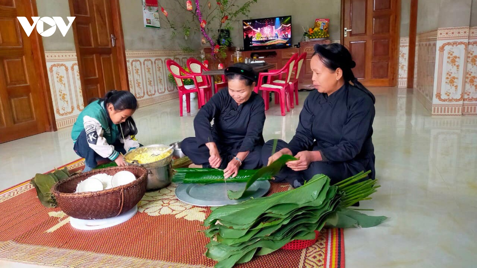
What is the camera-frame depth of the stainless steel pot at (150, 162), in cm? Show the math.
Edge pixels: (124, 157), (172, 157)
True size across the view ≈ 30.1 cm
Apparent size = 172 - 124 = 48 px
Focal length ≈ 340 px
Depth = focal length × true size / apparent size = 340 × 30.1 / 48 = 213.2 cm
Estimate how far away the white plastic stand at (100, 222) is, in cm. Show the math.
Edge pixels: (70, 224), (136, 212)
True size across the view ≈ 33.7 cm
Apparent size = √((136 - 70)² + (224 - 212)²) = 67 px
Depth = focal length × true size / apparent size = 340 × 33.7 / 67 = 171.0 cm
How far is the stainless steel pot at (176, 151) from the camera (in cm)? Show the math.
Edge pixels: (175, 142), (179, 158)
True size across the view ≈ 14.0 cm
Apparent size = √((179 - 175)² + (158 - 142)²) = 16 px
Depth = focal length × true size / apparent size = 340 × 14.0 / 16 = 297.5 cm
